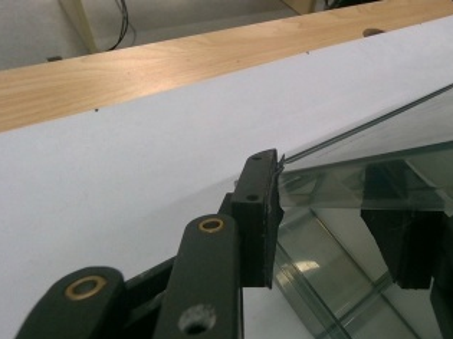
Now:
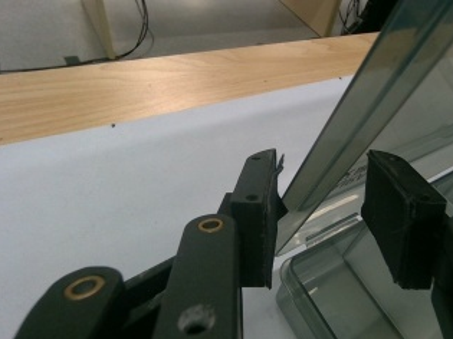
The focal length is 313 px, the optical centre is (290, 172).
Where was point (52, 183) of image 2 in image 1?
[46, 162]
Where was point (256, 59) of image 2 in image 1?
[229, 41]
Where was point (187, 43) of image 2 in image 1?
[170, 35]
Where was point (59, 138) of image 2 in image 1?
[48, 124]
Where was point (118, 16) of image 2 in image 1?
[97, 12]
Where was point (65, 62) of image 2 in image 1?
[49, 63]
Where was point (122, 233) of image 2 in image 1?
[112, 200]
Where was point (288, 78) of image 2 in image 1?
[260, 57]
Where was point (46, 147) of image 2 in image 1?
[38, 132]
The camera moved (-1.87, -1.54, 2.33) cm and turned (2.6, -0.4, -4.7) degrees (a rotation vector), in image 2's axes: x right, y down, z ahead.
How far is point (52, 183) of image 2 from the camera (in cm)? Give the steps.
Match in image 1: (46, 162)
Lens distortion: small
Corrected for the turn = (46, 162) rotated by (-2.6, 0.4, 4.7) degrees = (51, 156)
Parallax in y = 156 - 183 = -27 px
Pixels from centre = 156 - 172 = -16 px
Depth = (focal length × move down - pixels from centre × move ahead) / parallax = (313 × (-1.54) - (-16) × 2.33) / (-27) = (-482.02 - (-37.28)) / (-27) = -444.74 / (-27) = 16.5 cm
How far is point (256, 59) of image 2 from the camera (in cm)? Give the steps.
Match in image 1: (229, 41)
Lens distortion: small
Corrected for the turn = (229, 41) rotated by (-2.6, 0.4, 4.7) degrees = (242, 53)
Parallax in x = 242 - 256 = -14 px
Pixels from centre = 242 - 290 = -48 px
Depth = (focal length × move right - pixels from centre × move ahead) / parallax = (313 × (-1.87) - (-48) × 2.33) / (-14) = (-585.31 - (-111.84)) / (-14) = -473.47 / (-14) = 33.8 cm
